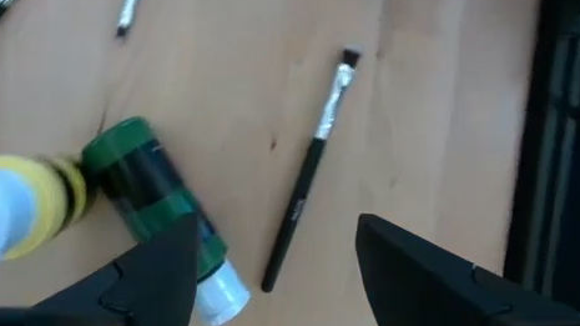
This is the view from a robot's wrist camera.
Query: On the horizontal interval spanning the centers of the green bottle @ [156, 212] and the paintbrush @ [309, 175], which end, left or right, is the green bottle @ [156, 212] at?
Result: left
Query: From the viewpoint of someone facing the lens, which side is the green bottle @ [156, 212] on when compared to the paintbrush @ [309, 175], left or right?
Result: right
